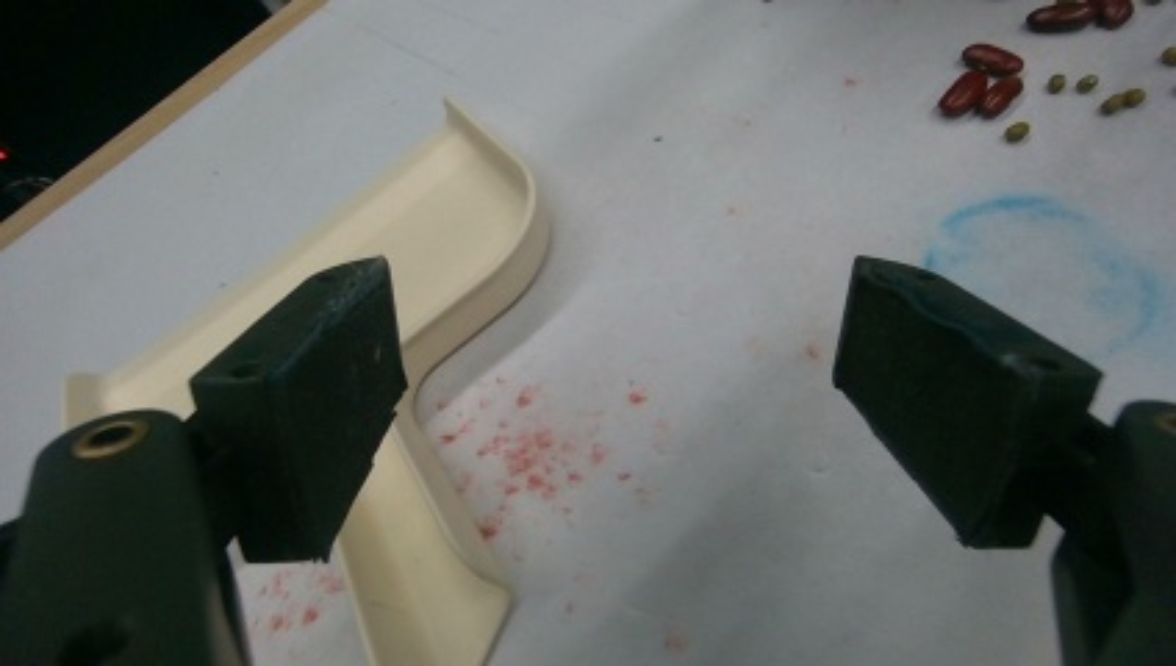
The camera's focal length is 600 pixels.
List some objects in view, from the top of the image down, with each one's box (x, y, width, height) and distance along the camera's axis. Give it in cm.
red kidney bean: [962, 44, 61, 31]; 17.3 cm
red kidney bean: [937, 72, 50, 45]; 17.1 cm
red kidney bean: [976, 78, 47, 41]; 16.7 cm
cream plastic dustpan: [64, 103, 485, 563]; 21.4 cm

